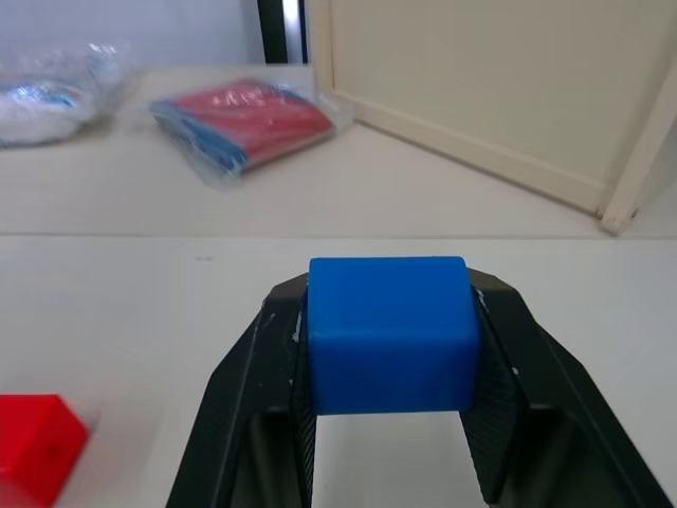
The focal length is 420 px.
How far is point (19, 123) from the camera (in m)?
0.36
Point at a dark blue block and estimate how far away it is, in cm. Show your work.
Location: (389, 333)
Edge pixels: (308, 336), (479, 334)
Size in pixels = sqrt((479 - 308)^2 + (336 - 334)^2) = 171 px
Physical size ≈ 2.8 cm
Distance from the camera = focal length * physical size / size in pixels = 420 * 2.8 / 171 = 6.9 cm
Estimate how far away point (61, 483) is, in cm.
14.3
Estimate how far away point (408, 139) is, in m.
0.36
